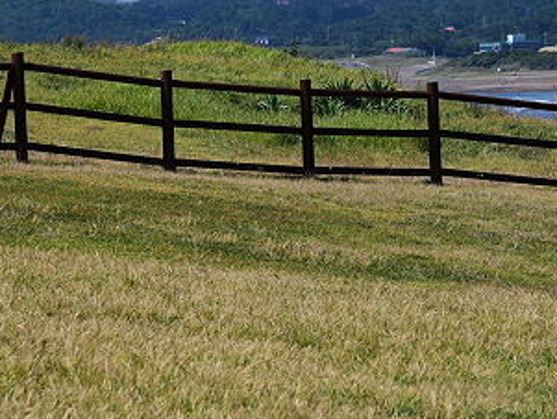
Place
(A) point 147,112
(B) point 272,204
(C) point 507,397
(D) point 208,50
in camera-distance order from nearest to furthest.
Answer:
1. (C) point 507,397
2. (B) point 272,204
3. (A) point 147,112
4. (D) point 208,50

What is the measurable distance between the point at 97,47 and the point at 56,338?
39190mm

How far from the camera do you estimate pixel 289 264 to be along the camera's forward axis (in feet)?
49.1

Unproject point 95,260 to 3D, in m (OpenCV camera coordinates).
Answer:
(-1.55, 0.43, 13.13)

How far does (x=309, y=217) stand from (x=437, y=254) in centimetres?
275

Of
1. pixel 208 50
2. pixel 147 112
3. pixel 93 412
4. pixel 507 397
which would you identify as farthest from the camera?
pixel 208 50

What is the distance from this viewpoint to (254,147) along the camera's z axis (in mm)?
32702

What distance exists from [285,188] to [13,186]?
16.2 ft

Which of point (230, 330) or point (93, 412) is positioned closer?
point (93, 412)

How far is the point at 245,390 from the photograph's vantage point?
27.7ft

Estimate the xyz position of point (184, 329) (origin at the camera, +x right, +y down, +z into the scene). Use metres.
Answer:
(-0.62, 0.78, 10.20)

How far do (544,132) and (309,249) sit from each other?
2611 centimetres

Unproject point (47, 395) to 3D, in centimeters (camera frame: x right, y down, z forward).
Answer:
(-116, 93, 782)

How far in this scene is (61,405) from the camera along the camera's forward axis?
25.2 feet

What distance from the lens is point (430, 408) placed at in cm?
855

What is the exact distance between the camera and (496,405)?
8.87 meters

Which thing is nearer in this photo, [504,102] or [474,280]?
[474,280]

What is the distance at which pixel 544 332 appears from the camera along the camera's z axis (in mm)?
11496

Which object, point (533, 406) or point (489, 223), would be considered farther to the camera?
point (489, 223)

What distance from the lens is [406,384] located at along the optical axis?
30.1 ft

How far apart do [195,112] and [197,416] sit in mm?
29715

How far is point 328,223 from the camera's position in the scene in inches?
738

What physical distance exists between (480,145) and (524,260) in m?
20.7
